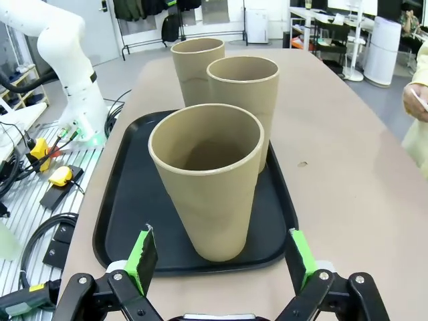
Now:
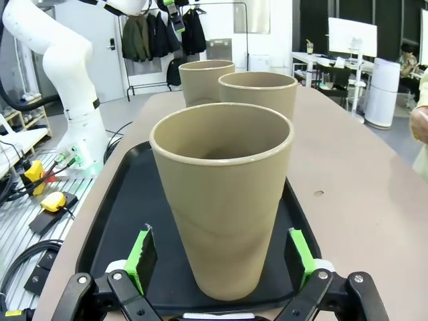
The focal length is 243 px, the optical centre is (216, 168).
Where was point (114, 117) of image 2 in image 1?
[111, 80]
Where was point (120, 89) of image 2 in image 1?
[115, 50]
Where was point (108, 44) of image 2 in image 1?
[99, 7]
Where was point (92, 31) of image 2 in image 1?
out of view
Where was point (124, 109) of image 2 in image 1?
[120, 69]
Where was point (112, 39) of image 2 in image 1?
[104, 1]
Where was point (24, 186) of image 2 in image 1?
[30, 164]
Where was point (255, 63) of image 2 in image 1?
[252, 17]
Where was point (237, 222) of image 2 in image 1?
[219, 209]
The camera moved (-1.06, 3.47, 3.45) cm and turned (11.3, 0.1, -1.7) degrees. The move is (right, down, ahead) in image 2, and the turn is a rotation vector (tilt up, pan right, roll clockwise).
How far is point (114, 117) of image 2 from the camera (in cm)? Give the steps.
In image 1: (111, 80)
Lens distortion: too large to triangulate
Depth by eye ≈ 312.3 cm
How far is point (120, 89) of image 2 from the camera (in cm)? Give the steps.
In image 1: (115, 50)
Lens distortion: too large to triangulate
Depth by eye ≈ 374.5 cm
